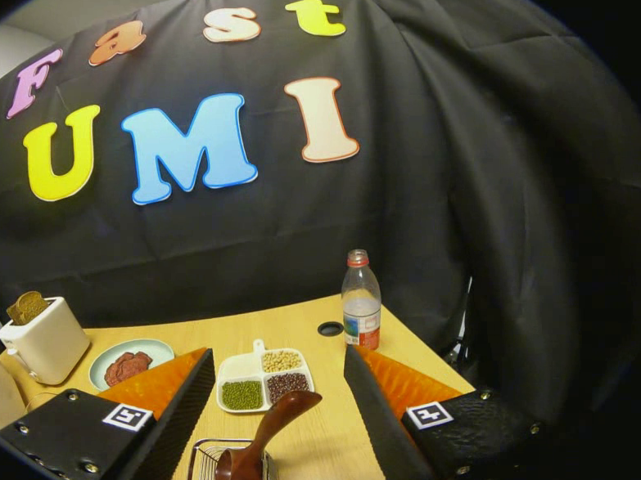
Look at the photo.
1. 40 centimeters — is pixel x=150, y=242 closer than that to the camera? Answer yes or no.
no
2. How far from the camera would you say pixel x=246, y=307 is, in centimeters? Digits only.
71.7
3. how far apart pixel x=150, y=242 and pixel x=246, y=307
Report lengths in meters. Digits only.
0.349
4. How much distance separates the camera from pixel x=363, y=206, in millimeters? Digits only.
723
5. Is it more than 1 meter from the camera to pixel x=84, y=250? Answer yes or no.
no
